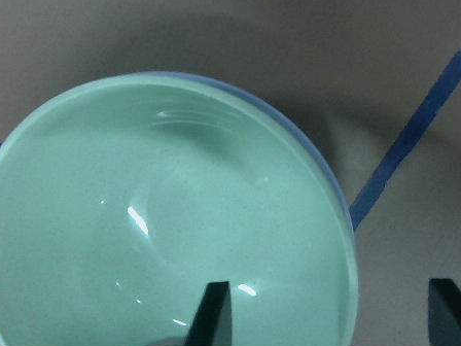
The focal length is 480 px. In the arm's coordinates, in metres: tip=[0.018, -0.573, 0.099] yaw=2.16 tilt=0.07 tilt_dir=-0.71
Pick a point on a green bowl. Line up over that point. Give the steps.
Green bowl: at (147, 186)
Where the gripper would land: (327, 244)
Gap right in the image ≈ -0.092 m
Gap up in the image ≈ 0.019 m
Image right, in the arm's axes = (cos(yaw), sin(yaw)) = (cos(2.16), sin(2.16)) = (-0.556, 0.831)
Image up, in the arm's axes = (-sin(yaw), cos(yaw)) = (-0.831, -0.556)
Move = gap right · image right + gap up · image up = -0.092 · (-0.556, 0.831) + 0.019 · (-0.831, -0.556) = (0.035, -0.087) m
Target = tip + move = (0.018, -0.573) + (0.035, -0.087) = (0.053, -0.660) m
Distance to move = √(0.035² + (-0.087)²) = 0.094 m
Lined up before moving (within 0.02 m)? 0.094 ≥ 0.02, so no
